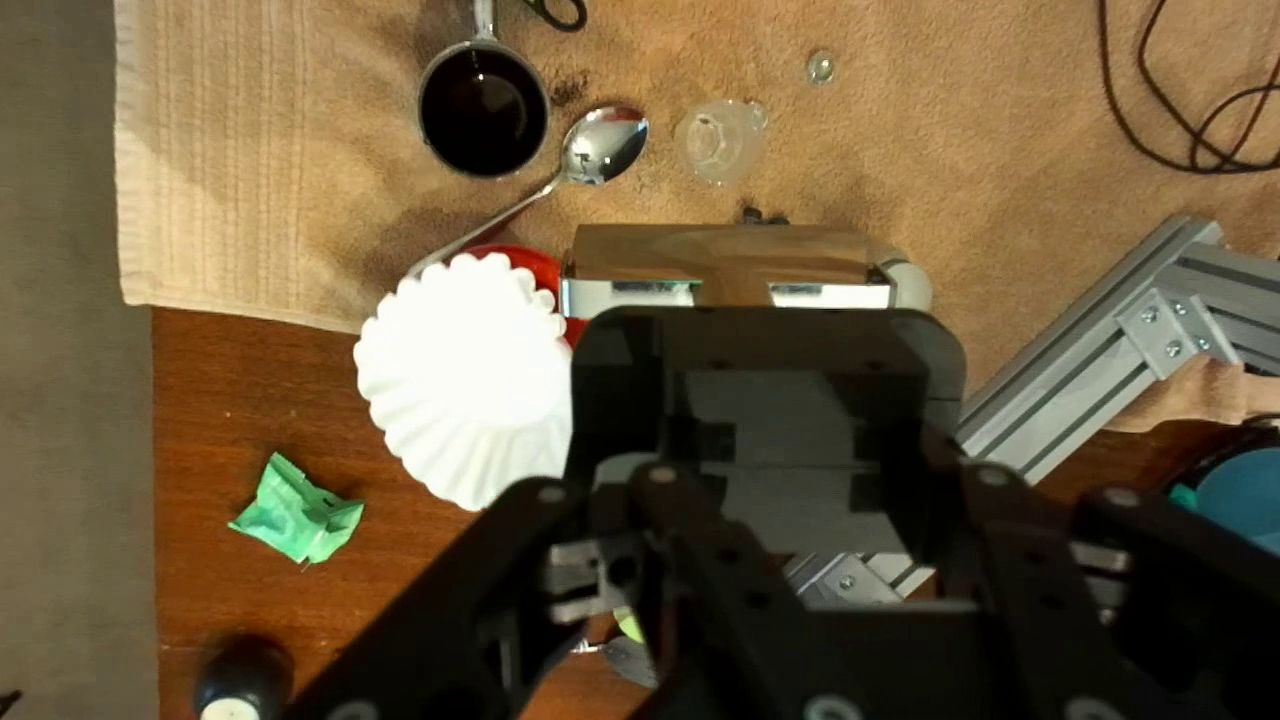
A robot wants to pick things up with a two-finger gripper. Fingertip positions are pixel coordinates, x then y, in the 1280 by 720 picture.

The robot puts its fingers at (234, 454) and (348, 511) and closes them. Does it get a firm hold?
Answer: No

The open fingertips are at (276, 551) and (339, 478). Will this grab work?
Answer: Yes

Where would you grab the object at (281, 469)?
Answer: [[244, 483], [363, 535]]

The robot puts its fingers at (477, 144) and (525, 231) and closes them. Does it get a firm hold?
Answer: No

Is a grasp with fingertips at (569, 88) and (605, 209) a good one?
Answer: Yes

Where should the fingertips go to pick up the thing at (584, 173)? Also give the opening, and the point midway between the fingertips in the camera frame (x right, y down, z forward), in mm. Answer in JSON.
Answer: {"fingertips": [[563, 107], [608, 195]], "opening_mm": 64, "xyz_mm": [-39, -141, 491]}

